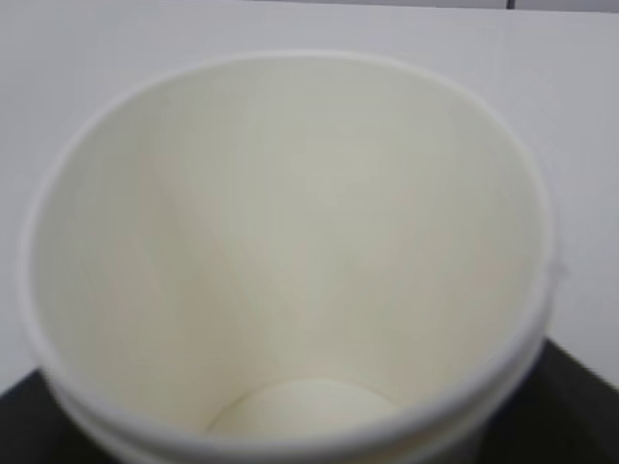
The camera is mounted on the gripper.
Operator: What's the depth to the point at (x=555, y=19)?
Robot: Approximately 12.1 inches.
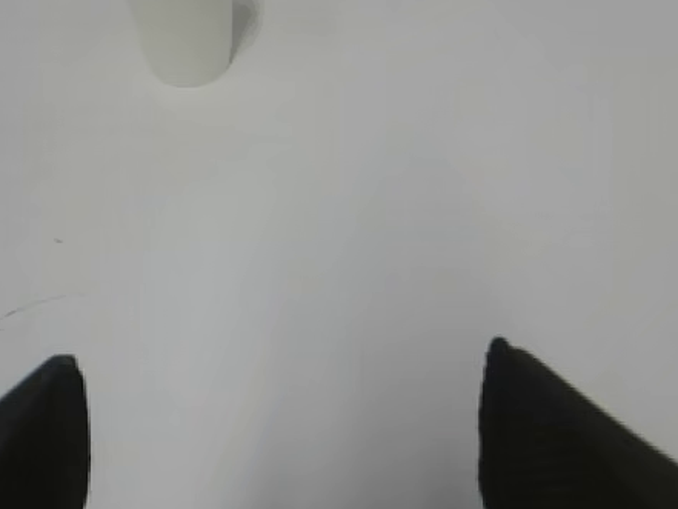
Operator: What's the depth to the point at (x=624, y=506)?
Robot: Approximately 3.2 inches.
